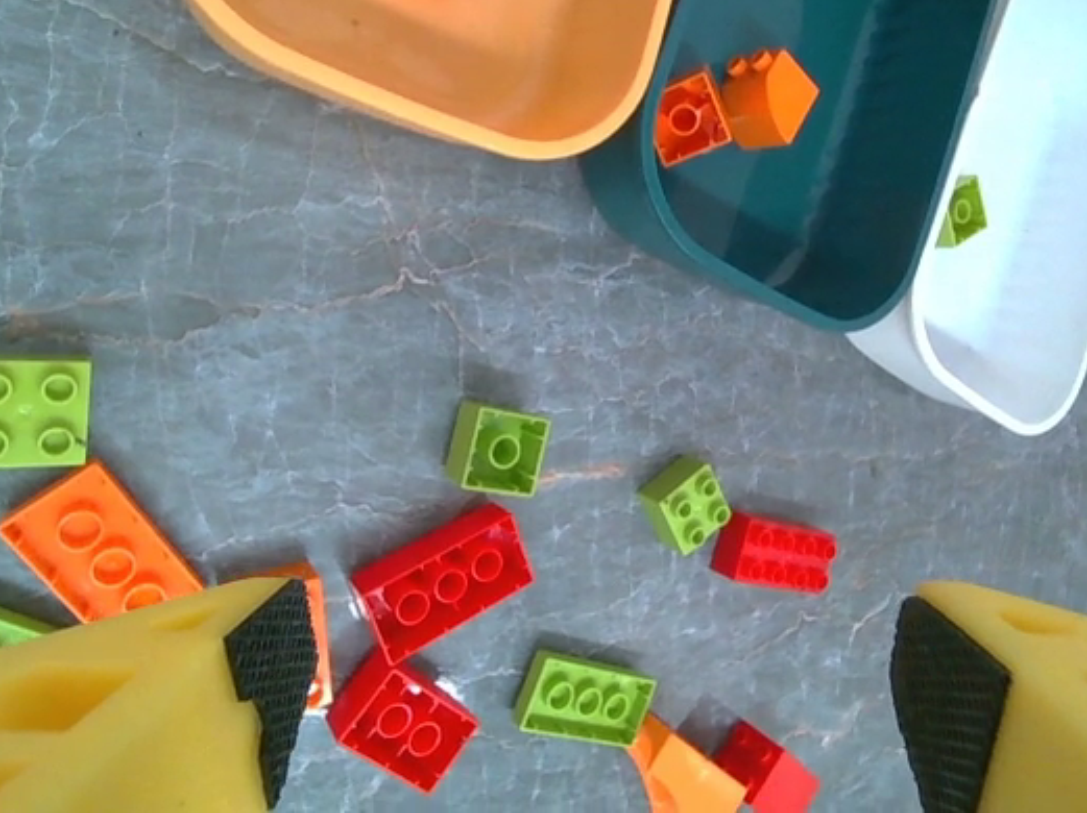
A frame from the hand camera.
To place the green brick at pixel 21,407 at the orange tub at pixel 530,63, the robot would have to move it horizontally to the right in the image.
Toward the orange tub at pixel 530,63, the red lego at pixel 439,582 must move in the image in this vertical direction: up.
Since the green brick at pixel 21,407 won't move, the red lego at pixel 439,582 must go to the left in the image to meet it.
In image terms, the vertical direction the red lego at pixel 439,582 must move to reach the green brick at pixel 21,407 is up.
